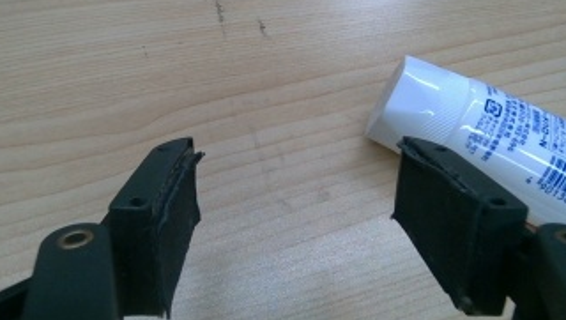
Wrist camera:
Straight-line distance, point (80, 11) to the white toothpaste tube located at (519, 147): 0.222 m.
The distance from point (404, 129) to point (229, 75) is 0.090 m.
Of point (80, 11) and point (214, 257), the more distant from the viewpoint is point (80, 11).
